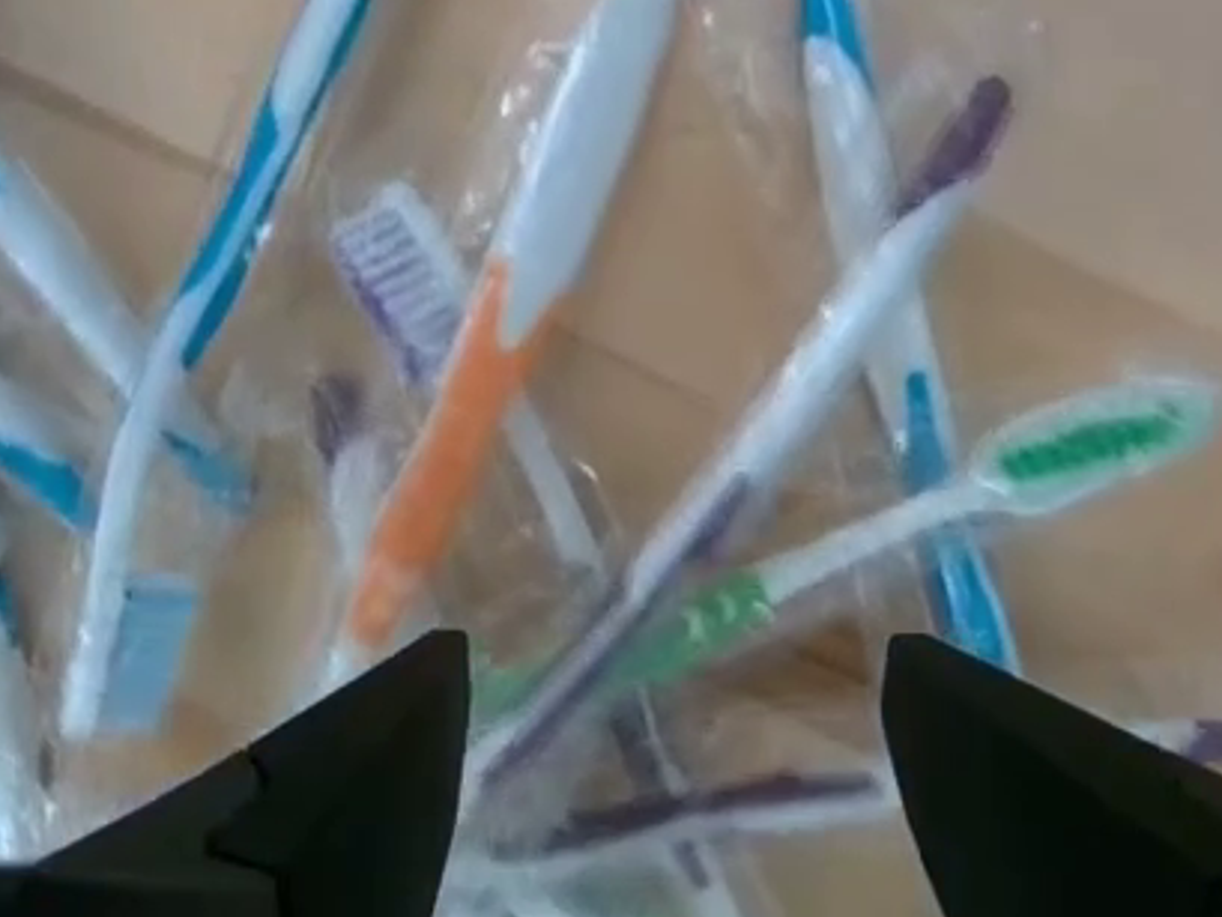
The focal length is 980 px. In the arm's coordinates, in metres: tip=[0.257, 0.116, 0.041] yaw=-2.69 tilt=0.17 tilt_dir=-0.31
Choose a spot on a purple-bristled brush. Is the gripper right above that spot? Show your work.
Purple-bristled brush: pixel (802, 395)
Where the gripper would land: (689, 554)
Gap right in the picture ≈ 0.017 m
Gap up in the picture ≈ 0.025 m
Picture right, in the arm's axes = (cos(yaw), sin(yaw)) = (cos(-2.69), sin(-2.69)) = (-0.900, -0.436)
Picture up, in the arm's axes = (-sin(yaw), cos(yaw)) = (0.436, -0.900)
Move = gap right · picture right + gap up · picture up = 0.017 · (-0.900, -0.436) + 0.025 · (0.436, -0.900) = (-0.004, -0.030) m
Target = tip + move = (0.257, 0.116) + (-0.004, -0.030) = (0.253, 0.086) m
Distance to move = √((-0.004)² + (-0.030)²) = 0.030 m
Lined up (within 0.02 m)? 0.030 ≥ 0.02, so no
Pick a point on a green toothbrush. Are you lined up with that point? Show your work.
Green toothbrush: pixel (1112, 431)
Where the gripper would land: (689, 554)
Gap right in the picture ≈ 0.061 m
Gap up in the picture ≈ 0.021 m
Picture right, in the arm's axes = (cos(yaw), sin(yaw)) = (cos(-2.69), sin(-2.69)) = (-0.900, -0.436)
Picture up, in the arm's axes = (-sin(yaw), cos(yaw)) = (0.436, -0.900)
Move = gap right · picture right + gap up · picture up = 0.061 · (-0.900, -0.436) + 0.021 · (0.436, -0.900) = (-0.046, -0.045) m
Target = tip + move = (0.257, 0.116) + (-0.046, -0.045) = (0.211, 0.071) m
Distance to move = √((-0.046)² + (-0.045)²) = 0.064 m
Lined up (within 0.02 m)? 0.064 ≥ 0.02, so no
